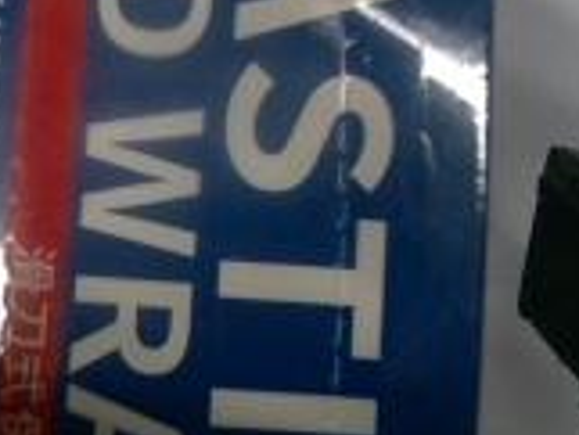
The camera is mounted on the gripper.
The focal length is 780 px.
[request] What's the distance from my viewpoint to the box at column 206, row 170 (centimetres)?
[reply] Approximately 6.6 centimetres
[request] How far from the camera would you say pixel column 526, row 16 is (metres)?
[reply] Approximately 0.125 metres
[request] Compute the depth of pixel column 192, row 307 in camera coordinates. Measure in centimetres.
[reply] Approximately 6.6 centimetres
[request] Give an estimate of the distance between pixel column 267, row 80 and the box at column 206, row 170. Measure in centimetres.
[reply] Approximately 0.9 centimetres
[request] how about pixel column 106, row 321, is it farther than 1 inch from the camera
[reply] Yep
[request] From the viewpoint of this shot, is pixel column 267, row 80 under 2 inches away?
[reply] Nope
